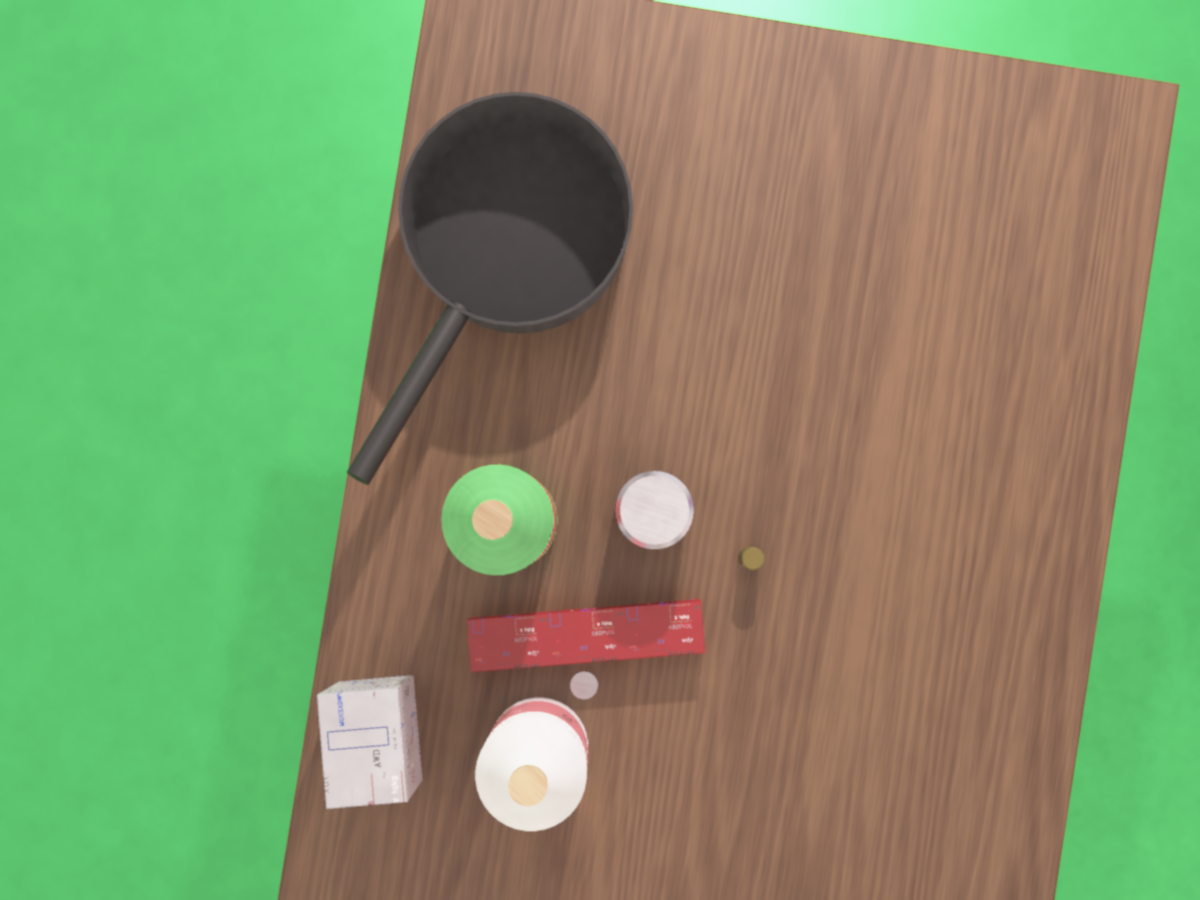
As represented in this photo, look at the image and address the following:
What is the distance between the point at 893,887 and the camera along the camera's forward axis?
6.722 ft

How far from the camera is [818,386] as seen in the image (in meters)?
2.063

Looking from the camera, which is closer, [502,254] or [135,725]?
[502,254]

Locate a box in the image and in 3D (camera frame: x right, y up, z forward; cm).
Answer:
[369, 741], at (-19.0, -24.0, 189.2)

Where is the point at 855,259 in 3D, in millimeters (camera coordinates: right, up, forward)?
(230, 172, 2067)

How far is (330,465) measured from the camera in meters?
2.869

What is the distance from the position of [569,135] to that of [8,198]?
1.083 m

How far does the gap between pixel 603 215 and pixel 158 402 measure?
991 millimetres

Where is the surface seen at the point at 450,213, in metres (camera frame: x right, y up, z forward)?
(-0.134, 0.213, 2.064)

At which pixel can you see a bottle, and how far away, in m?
(498, 520), 1.749 m

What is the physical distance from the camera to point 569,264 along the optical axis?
206.3 centimetres

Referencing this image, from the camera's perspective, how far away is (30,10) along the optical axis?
9.472ft

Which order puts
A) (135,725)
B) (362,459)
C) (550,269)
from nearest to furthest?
(362,459) → (550,269) → (135,725)

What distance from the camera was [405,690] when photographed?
1963 millimetres

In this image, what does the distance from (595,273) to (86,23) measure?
1.110 meters

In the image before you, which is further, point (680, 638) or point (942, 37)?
point (942, 37)

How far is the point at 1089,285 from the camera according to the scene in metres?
2.066

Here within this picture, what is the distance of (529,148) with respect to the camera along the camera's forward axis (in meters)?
2.066

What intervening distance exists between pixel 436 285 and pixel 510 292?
6.7 centimetres
